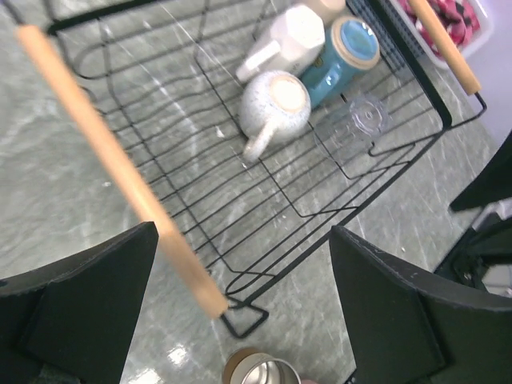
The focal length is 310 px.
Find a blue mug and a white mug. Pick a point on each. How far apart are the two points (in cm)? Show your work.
Blue mug: at (350, 52), depth ≈ 42.5 cm
White mug: at (274, 112), depth ≈ 40.0 cm
Gap across the image ≈ 13.8 cm
Depth gap = 42.5 − 40.0 = 2.5 cm
Straight-line distance = √(gap across the image² + depth gap²) = √(13.8² + 2.5²) = 14.0 cm
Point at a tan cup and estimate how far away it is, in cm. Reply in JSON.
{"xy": [324, 11], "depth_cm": 44.7}
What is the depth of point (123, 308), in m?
0.113
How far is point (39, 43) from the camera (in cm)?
22.3
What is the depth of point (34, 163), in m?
0.378
